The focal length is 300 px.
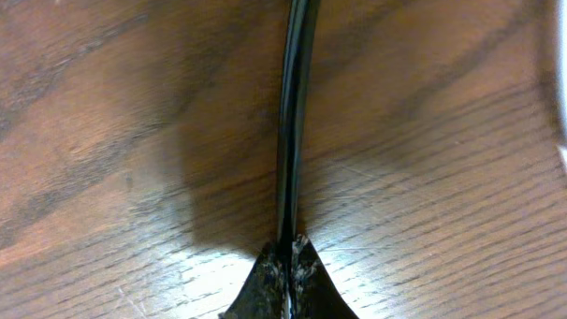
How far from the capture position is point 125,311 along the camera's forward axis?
0.334 feet

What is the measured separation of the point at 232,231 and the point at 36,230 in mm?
61

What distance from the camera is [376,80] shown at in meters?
0.082

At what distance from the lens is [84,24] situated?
0.076 metres

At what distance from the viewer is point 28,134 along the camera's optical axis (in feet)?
0.275

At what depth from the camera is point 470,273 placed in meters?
0.101

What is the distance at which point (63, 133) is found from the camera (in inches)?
3.30

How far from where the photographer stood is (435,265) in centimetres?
10.0

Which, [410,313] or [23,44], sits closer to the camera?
[23,44]

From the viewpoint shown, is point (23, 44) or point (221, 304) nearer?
point (23, 44)

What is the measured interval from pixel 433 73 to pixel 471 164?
3.0 cm

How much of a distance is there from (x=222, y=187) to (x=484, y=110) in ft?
0.256

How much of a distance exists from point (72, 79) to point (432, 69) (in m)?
0.097

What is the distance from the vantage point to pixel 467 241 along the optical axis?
3.85 inches

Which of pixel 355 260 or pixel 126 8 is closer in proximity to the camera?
pixel 126 8

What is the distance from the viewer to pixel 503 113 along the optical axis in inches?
3.39

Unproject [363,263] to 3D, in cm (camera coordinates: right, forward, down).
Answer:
(2.6, 9.9, 3.4)

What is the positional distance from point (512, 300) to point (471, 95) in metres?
0.075

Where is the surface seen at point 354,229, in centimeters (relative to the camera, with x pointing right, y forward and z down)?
(2.2, 9.5, 2.2)

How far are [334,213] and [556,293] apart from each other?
0.084 meters

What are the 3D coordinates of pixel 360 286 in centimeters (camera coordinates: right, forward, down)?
(2.6, 10.1, 4.3)
